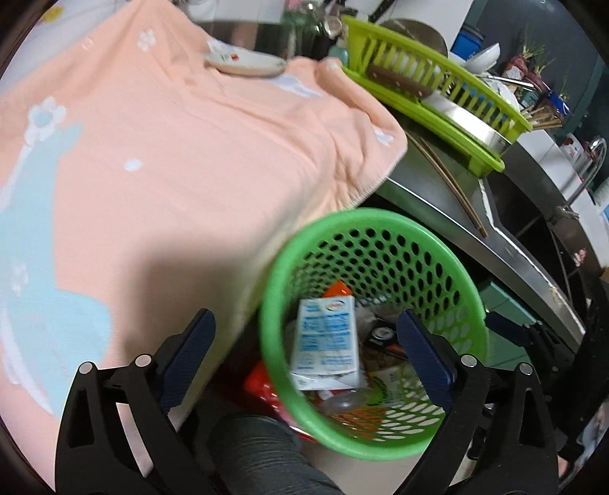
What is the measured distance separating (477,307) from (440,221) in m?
0.124

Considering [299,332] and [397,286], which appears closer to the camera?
[299,332]

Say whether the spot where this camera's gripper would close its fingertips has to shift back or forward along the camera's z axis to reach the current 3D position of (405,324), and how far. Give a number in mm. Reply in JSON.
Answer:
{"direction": "back", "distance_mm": 29}

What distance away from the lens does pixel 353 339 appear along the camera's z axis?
219 mm

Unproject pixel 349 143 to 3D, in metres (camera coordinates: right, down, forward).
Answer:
(0.055, -0.128, 0.273)

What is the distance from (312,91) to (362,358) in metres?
0.461

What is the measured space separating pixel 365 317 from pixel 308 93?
0.391 m

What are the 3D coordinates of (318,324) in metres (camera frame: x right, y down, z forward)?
(0.013, 0.086, 0.245)

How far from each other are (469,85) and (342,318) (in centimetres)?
43.8

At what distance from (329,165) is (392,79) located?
247mm

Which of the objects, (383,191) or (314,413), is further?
(383,191)

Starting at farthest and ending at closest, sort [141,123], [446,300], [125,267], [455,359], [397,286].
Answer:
[397,286] > [446,300] > [141,123] > [125,267] > [455,359]

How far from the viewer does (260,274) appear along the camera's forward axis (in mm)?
206

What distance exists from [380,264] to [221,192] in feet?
0.809

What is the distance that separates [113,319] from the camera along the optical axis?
0.108m

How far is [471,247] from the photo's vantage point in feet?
0.888

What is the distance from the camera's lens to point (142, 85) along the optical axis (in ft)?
0.861

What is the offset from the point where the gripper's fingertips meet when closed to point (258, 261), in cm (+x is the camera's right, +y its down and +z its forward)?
(-3.9, -2.2, 6.3)

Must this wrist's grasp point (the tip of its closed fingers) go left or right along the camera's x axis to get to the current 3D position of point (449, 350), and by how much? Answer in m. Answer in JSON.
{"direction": "right", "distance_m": 0.056}

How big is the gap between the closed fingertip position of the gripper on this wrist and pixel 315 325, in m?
0.126

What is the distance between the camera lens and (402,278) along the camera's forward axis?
33.1 cm

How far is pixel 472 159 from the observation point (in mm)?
367

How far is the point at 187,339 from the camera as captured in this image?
0.267 ft

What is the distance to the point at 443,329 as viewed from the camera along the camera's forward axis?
274mm

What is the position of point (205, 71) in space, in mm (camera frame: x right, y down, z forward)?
(-189, -326, 319)

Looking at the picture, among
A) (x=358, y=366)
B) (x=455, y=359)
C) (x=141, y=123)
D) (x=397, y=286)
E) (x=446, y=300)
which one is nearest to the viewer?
(x=455, y=359)

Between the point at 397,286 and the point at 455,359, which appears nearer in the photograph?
the point at 455,359
